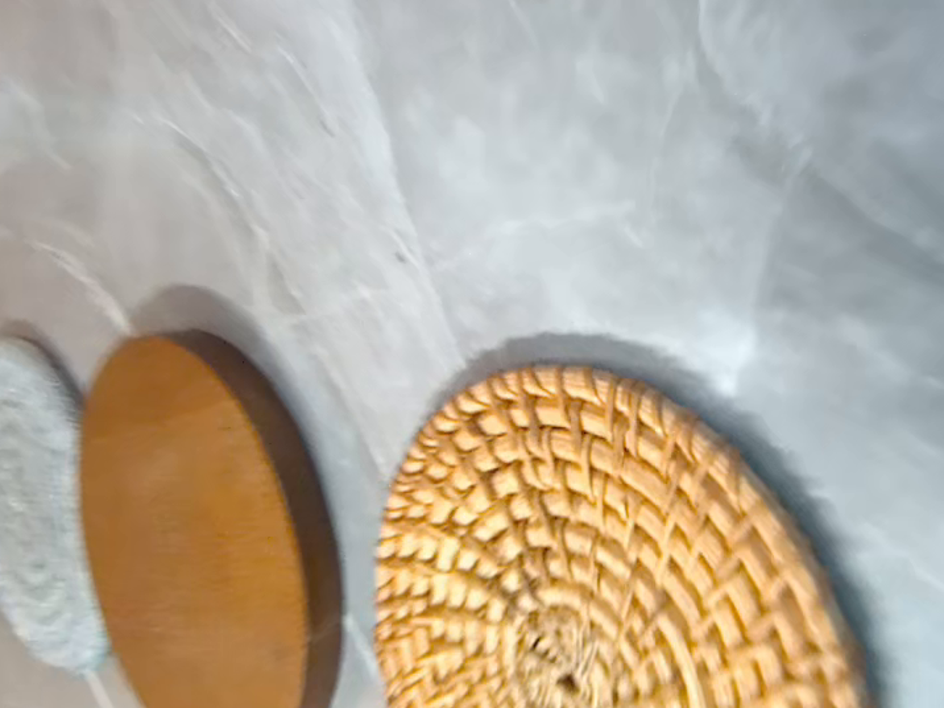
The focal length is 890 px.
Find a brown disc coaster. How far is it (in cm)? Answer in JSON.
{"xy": [617, 661], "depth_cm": 14.9}
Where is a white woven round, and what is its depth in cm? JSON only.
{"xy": [20, 402], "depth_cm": 29.0}
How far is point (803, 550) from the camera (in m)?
0.127
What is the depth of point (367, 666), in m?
0.203
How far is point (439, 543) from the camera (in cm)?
17.3
